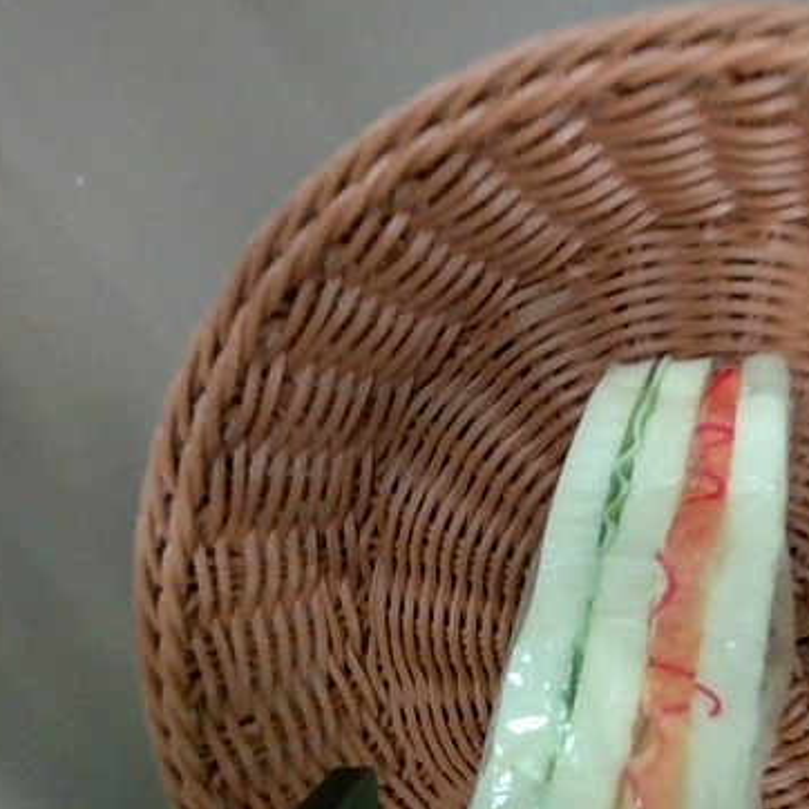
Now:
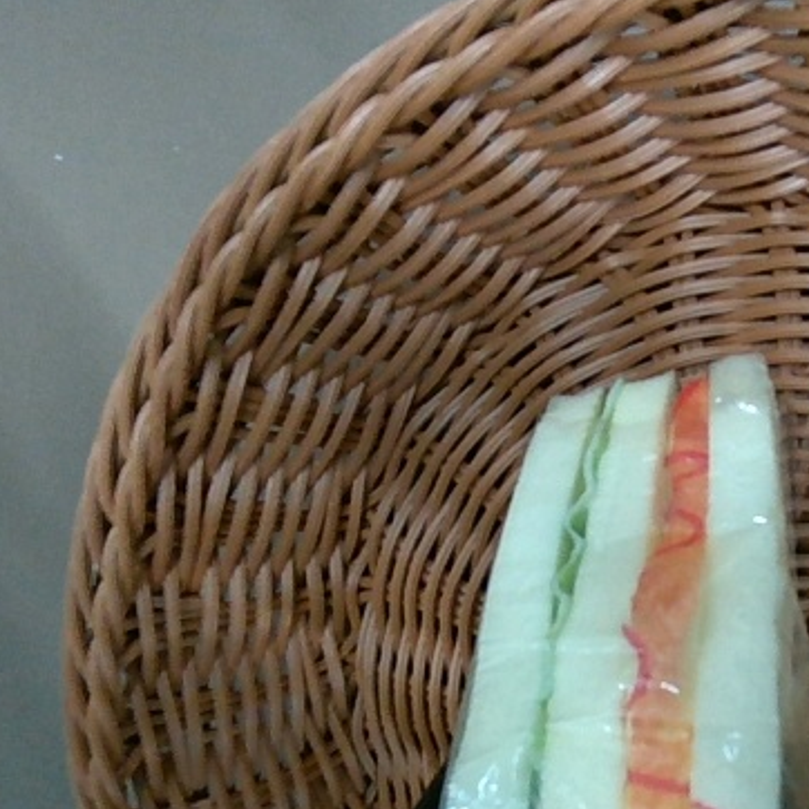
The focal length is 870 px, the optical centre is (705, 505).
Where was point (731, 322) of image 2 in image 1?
[675, 321]
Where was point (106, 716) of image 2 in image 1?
[175, 655]
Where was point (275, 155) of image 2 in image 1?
[308, 196]
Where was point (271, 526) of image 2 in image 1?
[298, 496]
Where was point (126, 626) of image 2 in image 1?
[187, 581]
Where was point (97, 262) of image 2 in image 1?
[119, 271]
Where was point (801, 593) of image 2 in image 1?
hidden
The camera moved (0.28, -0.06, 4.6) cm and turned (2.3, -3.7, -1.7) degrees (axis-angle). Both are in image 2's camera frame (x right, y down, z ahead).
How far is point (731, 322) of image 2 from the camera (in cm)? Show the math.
In image 1: (675, 321)
Lens distortion: small
Corrected for the turn = (675, 321) rotated by (-2.3, 3.7, 1.7) degrees = (736, 357)
Disparity in y = 357 − 322 = 35 px
Pixels from centre = 357 − 505 = -148 px
Depth = (focal length × move down − pixels from centre × move ahead) ÷ disparity = (870 × (-0.06) − (-148) × 4.6) ÷ 35 = (-52.2 − (-680.8)) ÷ 35 = 628.6 ÷ 35 = 18.0 cm
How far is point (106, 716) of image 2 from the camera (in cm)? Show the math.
In image 1: (175, 655)
Lens distortion: small
Corrected for the turn = (175, 655) rotated by (-2.3, 3.7, 1.7) degrees = (241, 671)
Disparity in x = 241 − 106 = 135 px
Pixels from centre = 241 − 705 = -464 px
Depth = (focal length × move right − pixels from centre × move ahead) ÷ disparity = (870 × 0.28 − (-464) × 4.6) ÷ 135 = (243.6 − (-2134.4)) ÷ 135 = 2378 ÷ 135 = 17.6 cm
